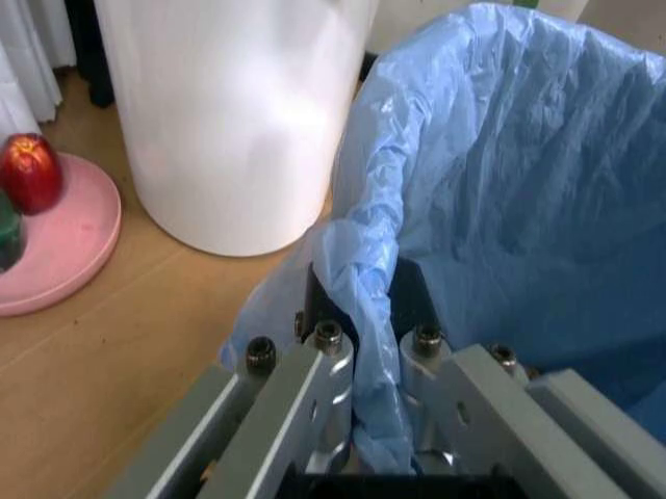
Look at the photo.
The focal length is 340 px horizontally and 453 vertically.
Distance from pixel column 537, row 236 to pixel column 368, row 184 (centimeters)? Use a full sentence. The real-world distance between pixel column 368, row 184 and pixel column 537, row 236 is approximately 14.9 centimeters.
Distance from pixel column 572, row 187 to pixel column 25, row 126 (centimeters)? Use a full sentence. The real-world distance between pixel column 25, row 126 and pixel column 572, row 187 is approximately 62.3 centimeters.
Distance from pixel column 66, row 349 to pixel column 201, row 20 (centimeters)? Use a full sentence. The real-world distance between pixel column 201, row 20 and pixel column 66, row 349 is approximately 31.9 centimeters.
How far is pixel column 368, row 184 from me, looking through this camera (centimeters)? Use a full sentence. Pixel column 368, row 184 appears at a camera distance of 9.4 centimeters.
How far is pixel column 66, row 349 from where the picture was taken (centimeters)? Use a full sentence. Measured from the camera, pixel column 66, row 349 is 38.6 centimeters away.
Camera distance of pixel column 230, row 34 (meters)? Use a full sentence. Pixel column 230, row 34 has a depth from the camera of 0.324 meters.
